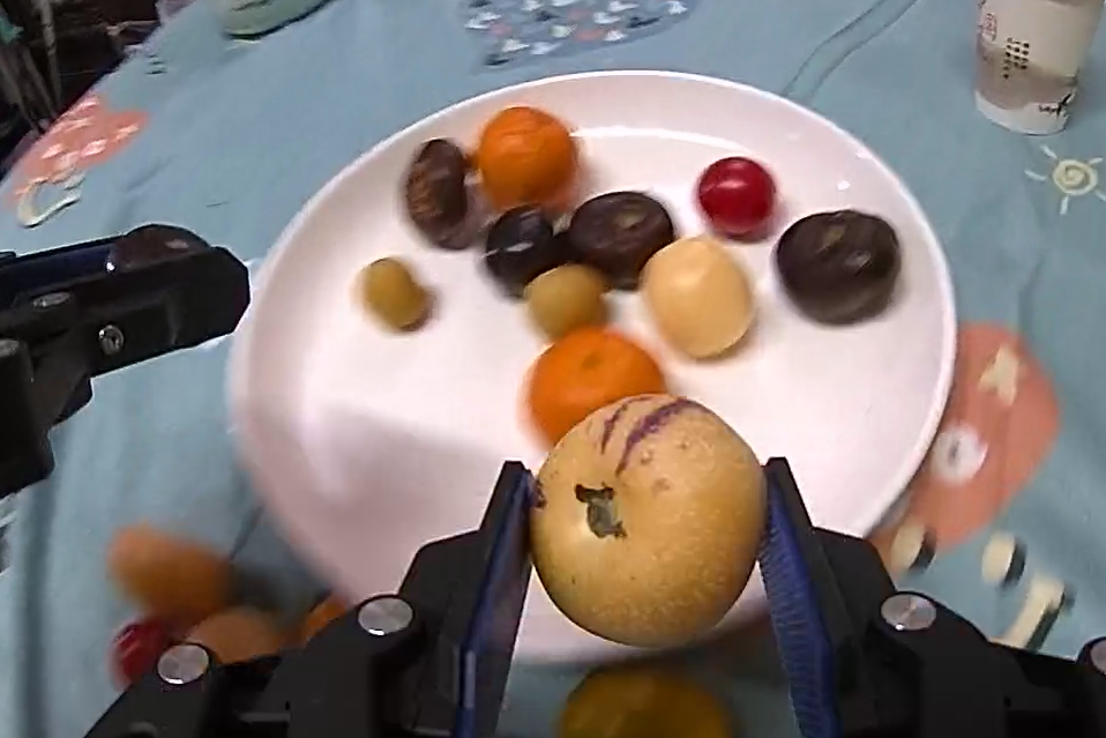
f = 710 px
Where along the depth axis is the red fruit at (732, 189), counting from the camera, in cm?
~26.9 centimetres
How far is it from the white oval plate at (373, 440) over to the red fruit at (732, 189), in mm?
~162 millimetres
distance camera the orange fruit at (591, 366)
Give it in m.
~0.206 metres
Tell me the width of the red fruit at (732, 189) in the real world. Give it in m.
~0.030 metres
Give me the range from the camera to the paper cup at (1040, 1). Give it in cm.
~26.9 centimetres
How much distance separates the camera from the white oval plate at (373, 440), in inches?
~9.2 inches
